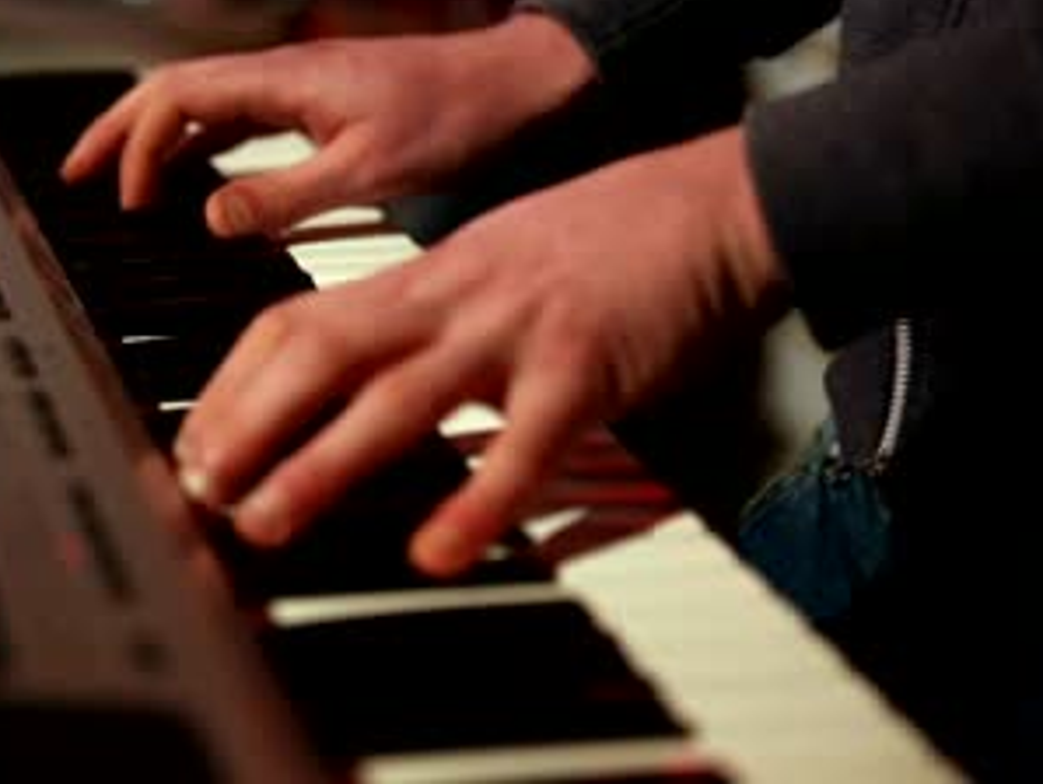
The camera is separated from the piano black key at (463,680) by 759 millimeters.
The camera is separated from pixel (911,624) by 993 millimeters.
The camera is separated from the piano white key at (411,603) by 793 millimeters.
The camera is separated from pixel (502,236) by 803 millimeters.
